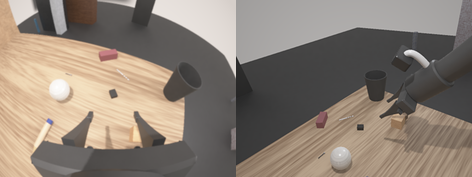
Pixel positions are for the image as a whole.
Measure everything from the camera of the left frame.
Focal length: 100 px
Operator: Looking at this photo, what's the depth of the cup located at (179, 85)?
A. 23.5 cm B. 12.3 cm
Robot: A. 23.5 cm
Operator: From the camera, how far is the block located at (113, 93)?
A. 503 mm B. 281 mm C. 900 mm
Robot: B. 281 mm
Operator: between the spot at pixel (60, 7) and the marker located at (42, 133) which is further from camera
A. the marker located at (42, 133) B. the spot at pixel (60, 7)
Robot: B. the spot at pixel (60, 7)
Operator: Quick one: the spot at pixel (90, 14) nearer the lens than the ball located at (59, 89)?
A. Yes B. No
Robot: B. No
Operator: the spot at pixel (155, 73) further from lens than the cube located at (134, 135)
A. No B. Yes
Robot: B. Yes
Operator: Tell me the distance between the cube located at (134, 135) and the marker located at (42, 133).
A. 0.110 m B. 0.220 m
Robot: B. 0.220 m
